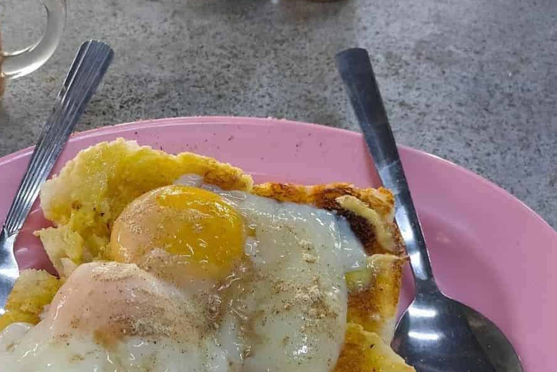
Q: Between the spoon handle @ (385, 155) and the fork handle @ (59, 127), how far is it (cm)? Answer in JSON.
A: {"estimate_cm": 11.9}
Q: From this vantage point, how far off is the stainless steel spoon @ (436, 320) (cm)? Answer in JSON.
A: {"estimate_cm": 36.5}
